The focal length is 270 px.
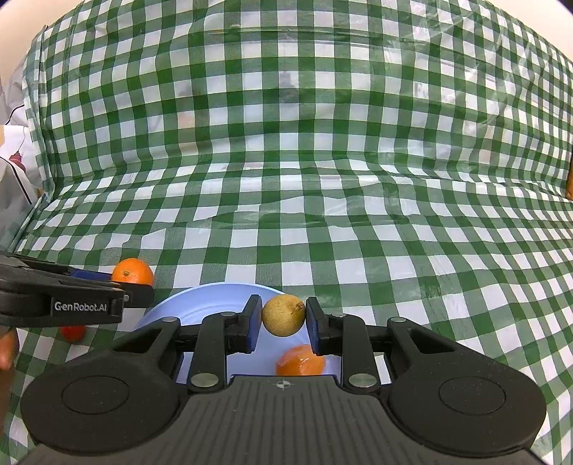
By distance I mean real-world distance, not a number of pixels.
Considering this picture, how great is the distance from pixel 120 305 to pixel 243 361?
0.129 m

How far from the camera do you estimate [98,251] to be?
0.308m

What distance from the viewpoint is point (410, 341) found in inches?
2.89

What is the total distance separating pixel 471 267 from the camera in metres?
0.282

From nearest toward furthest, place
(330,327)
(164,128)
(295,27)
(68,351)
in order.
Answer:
(330,327) → (68,351) → (295,27) → (164,128)

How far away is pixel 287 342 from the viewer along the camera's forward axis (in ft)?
0.749

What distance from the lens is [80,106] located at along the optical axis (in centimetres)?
36.2

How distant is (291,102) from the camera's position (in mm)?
412

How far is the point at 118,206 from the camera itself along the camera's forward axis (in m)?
0.381

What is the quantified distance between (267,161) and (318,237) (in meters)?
0.202

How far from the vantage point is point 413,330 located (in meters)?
0.081

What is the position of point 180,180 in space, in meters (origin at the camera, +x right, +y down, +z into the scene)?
(-0.175, -0.099, 0.417)

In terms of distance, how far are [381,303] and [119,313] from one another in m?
0.243

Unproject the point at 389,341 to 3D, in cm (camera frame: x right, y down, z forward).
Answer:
(3.7, 3.7, 8.5)

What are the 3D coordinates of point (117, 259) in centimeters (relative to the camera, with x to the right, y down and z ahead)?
(-22.0, 2.6, 30.1)

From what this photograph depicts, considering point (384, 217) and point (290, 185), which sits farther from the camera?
point (290, 185)

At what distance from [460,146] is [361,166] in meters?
0.229

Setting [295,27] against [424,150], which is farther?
[424,150]

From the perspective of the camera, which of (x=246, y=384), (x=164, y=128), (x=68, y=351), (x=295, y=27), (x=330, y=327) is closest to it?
(x=246, y=384)

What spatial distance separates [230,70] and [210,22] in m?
0.099

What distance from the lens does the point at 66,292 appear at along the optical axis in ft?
0.286

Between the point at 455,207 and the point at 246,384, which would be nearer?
the point at 246,384

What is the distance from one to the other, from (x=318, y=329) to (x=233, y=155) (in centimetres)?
42.4
